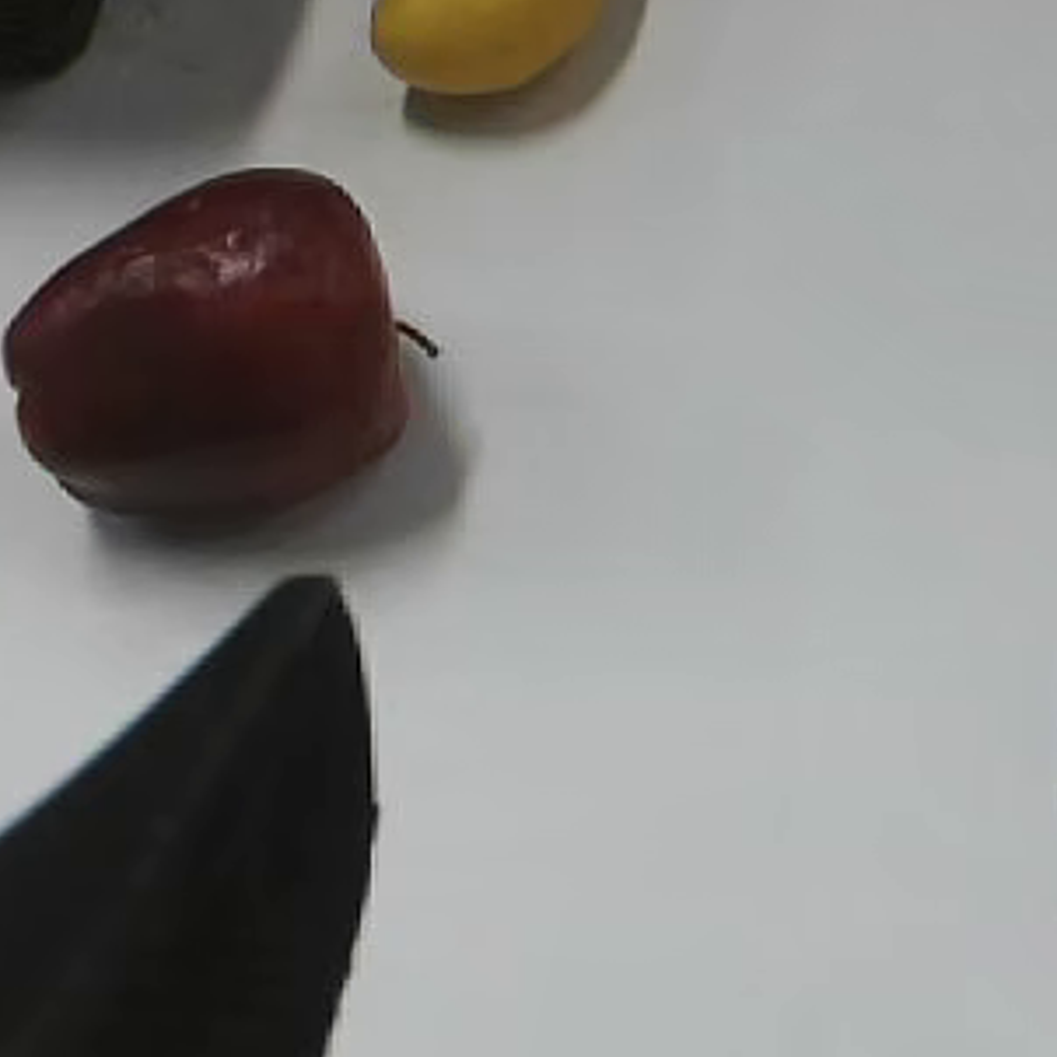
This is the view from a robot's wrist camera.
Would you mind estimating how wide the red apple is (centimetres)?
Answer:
7.7 cm
